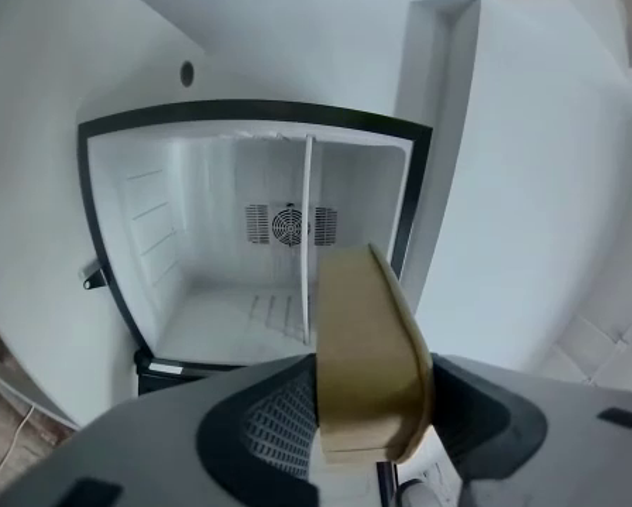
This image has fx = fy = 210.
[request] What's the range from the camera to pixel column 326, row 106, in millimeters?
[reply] 201
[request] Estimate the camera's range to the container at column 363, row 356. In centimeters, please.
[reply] 8.3
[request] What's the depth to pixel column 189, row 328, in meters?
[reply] 0.433
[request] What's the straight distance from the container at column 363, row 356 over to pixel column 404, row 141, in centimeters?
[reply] 23.4
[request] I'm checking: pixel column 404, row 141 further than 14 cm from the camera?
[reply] Yes
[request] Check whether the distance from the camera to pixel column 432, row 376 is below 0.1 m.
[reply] Yes
